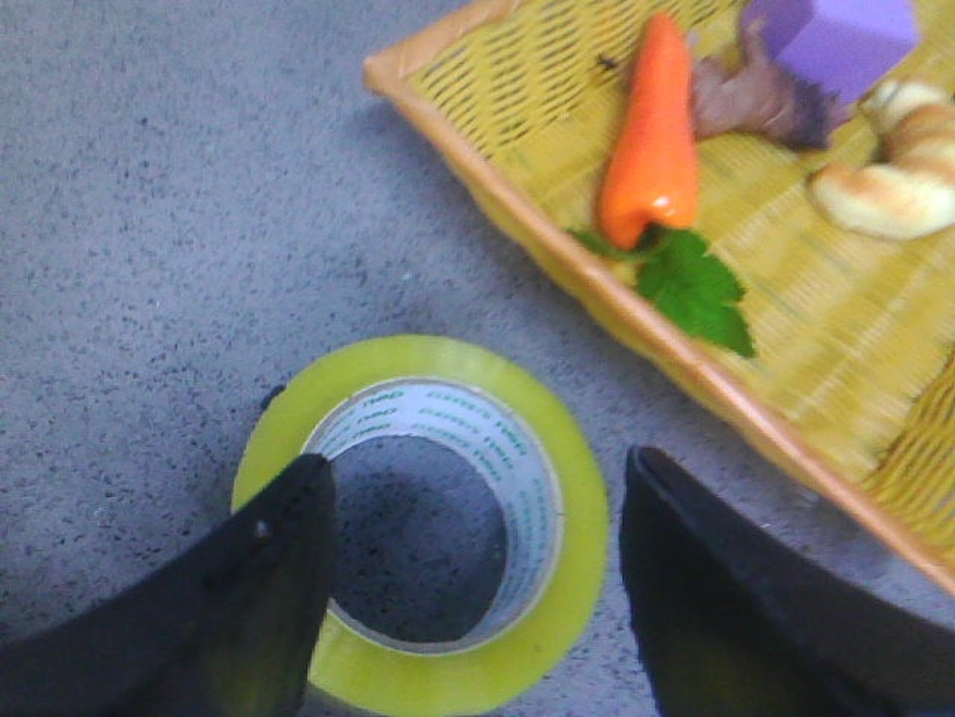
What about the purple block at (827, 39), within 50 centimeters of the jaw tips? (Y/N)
Y.
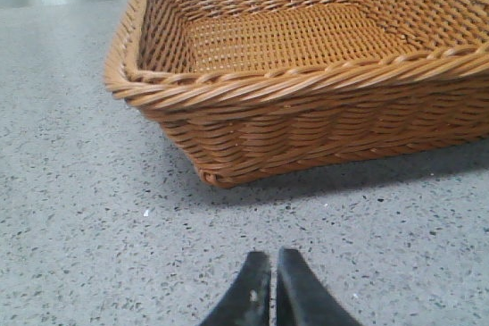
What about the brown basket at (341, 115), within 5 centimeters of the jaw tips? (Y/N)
N.
